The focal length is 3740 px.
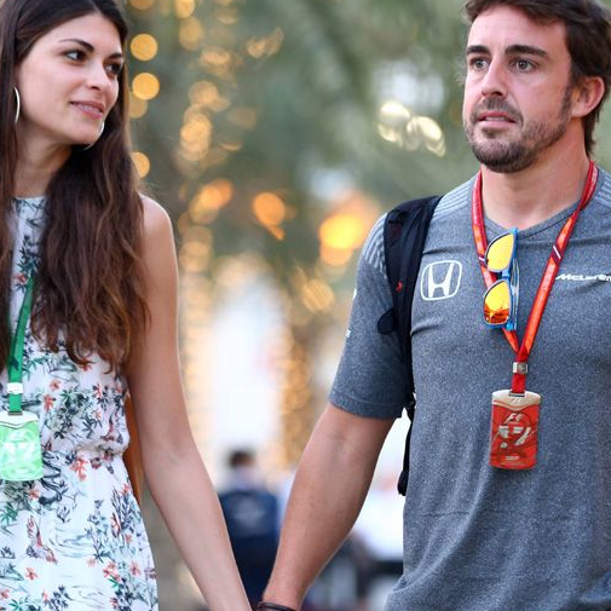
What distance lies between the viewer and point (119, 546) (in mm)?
7712

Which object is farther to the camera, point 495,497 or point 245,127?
point 245,127

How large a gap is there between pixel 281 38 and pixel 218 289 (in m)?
10.2

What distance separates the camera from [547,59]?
791 centimetres

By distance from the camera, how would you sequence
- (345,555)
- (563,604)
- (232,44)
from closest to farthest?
(563,604)
(232,44)
(345,555)

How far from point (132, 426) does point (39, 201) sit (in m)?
0.54

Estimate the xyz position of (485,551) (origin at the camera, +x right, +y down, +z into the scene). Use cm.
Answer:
(36, 49, 752)

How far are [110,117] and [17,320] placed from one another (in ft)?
2.58

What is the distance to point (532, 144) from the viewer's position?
783 cm

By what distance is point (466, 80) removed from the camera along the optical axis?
8101 millimetres

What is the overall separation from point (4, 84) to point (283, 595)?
130cm

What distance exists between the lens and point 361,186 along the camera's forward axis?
25.9 metres

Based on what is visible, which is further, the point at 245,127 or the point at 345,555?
the point at 345,555

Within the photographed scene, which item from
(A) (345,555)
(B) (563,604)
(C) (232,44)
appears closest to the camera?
(B) (563,604)

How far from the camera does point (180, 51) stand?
23725 millimetres

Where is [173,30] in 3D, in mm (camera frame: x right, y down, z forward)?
(-805, -1676, 22835)

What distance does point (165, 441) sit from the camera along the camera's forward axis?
27.5 feet

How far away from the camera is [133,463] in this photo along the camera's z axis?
8190 mm

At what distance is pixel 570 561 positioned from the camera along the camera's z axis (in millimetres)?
7372

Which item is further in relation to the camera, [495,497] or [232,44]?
[232,44]

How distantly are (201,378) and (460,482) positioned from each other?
174 ft

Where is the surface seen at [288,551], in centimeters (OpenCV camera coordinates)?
(-4, 55, 840)

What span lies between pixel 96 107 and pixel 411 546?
3.92 feet
